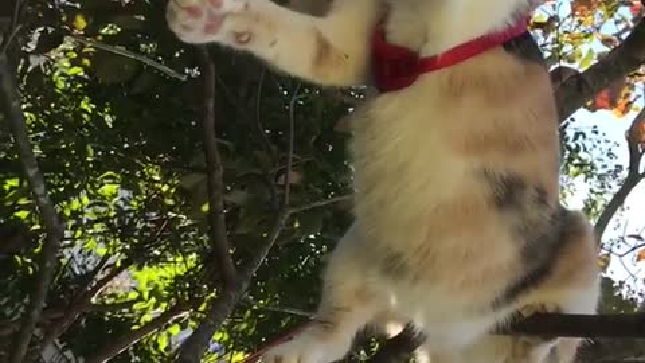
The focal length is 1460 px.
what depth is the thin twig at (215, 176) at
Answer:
Maybe 1713 mm.
